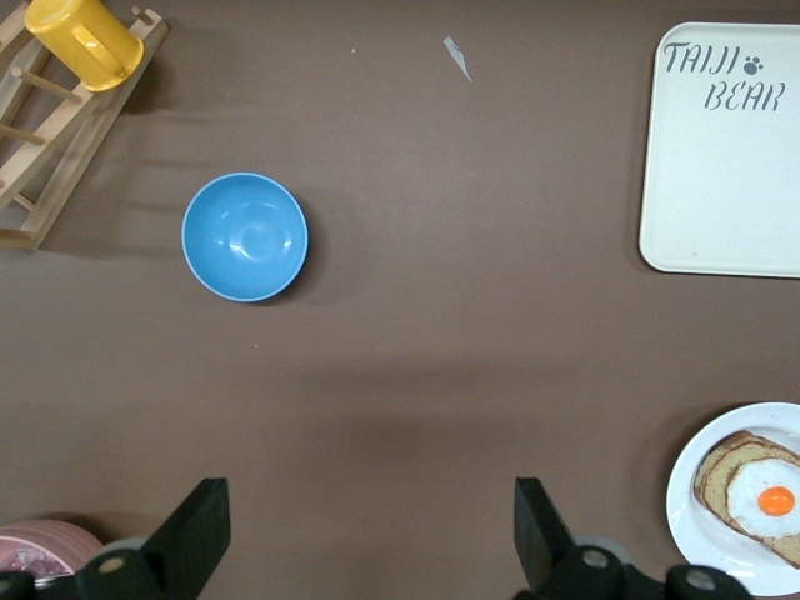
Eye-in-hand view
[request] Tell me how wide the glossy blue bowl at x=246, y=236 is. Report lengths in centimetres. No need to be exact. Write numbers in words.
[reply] Fourteen centimetres.
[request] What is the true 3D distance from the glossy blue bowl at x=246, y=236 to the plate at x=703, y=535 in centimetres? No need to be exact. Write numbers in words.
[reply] Sixty-two centimetres.
